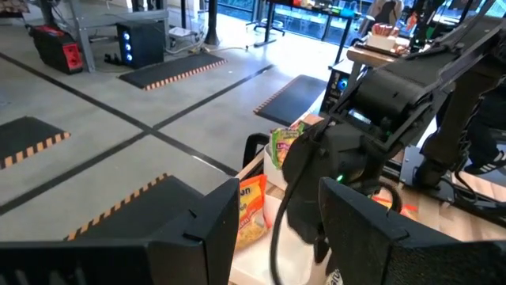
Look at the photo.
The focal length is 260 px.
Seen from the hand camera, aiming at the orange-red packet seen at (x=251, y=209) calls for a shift down.
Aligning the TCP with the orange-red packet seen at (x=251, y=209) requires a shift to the left.
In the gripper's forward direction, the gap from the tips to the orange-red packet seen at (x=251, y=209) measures 29.0 centimeters.
